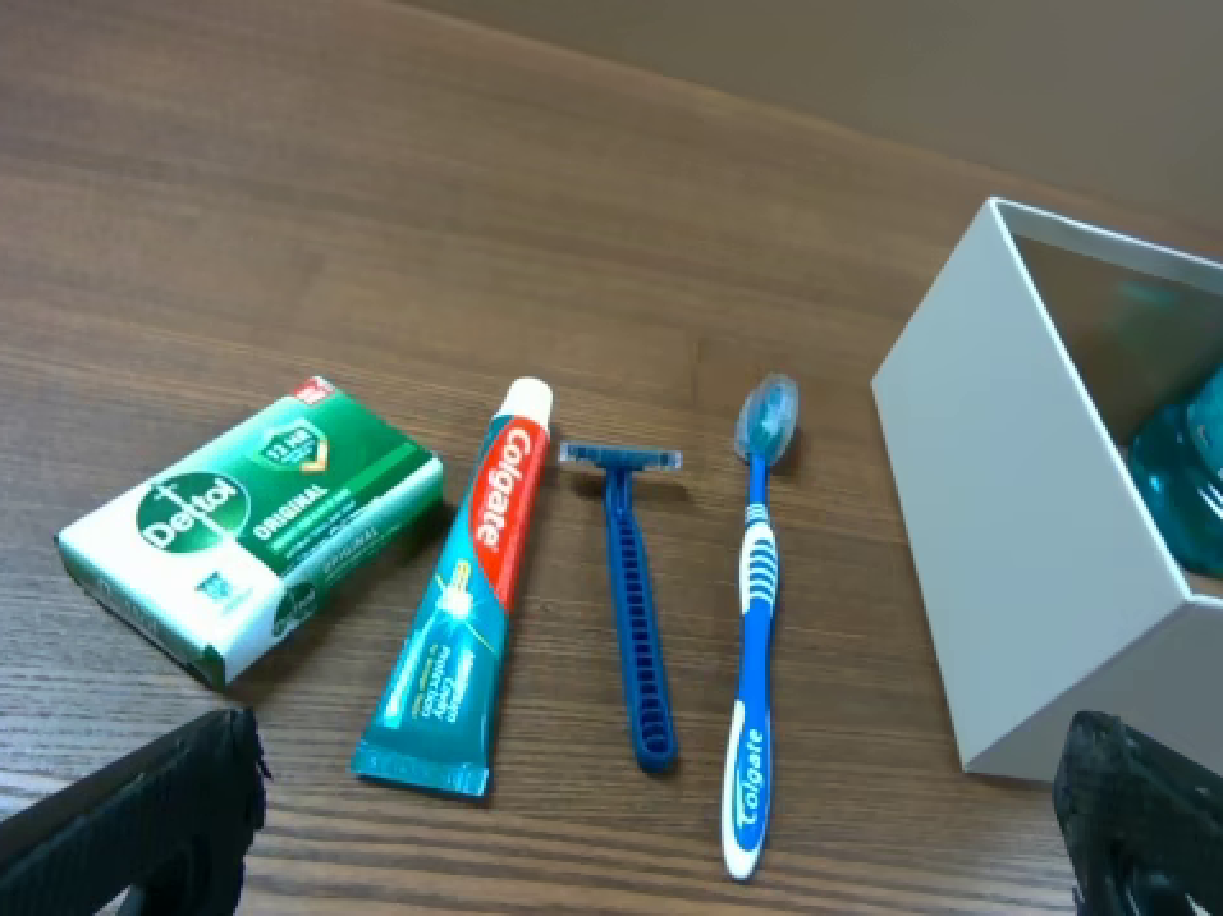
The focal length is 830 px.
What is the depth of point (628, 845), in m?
0.221
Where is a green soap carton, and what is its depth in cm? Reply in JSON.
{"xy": [211, 556], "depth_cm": 21.3}
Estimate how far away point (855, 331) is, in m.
0.421
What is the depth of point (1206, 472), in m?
0.350
